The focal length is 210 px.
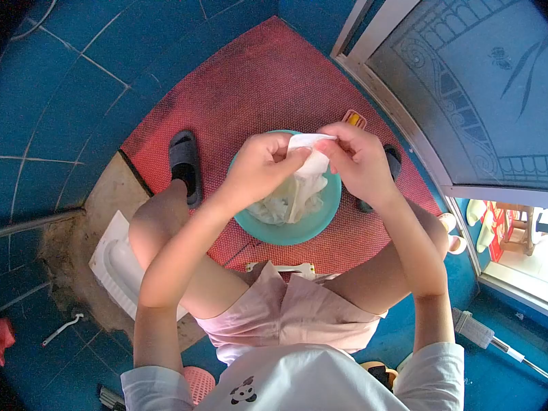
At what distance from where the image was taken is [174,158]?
26.38 inches

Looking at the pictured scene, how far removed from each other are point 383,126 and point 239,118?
1.758 feet

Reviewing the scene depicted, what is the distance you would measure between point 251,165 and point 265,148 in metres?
0.022

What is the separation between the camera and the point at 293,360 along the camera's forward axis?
19.2 centimetres

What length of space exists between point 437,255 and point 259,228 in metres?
0.494

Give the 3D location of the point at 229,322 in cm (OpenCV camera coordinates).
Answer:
(-9.4, 23.9, 37.6)

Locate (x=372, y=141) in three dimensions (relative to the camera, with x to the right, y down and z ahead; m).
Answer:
(0.100, -0.066, 0.192)

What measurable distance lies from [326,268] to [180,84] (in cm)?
90.3

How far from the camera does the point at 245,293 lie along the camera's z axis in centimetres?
43.3

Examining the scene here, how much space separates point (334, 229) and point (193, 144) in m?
0.597

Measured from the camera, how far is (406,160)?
69.5 cm

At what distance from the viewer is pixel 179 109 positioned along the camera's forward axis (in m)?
0.665

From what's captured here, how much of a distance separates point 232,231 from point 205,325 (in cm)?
38.8

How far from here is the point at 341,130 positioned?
0.208 meters

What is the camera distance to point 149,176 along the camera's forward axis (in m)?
0.666

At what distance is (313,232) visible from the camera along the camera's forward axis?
60.4 cm

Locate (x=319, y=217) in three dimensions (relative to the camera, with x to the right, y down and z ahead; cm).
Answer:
(13.7, 3.4, 61.8)

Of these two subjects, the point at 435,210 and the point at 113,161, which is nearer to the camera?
the point at 113,161

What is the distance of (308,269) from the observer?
703mm
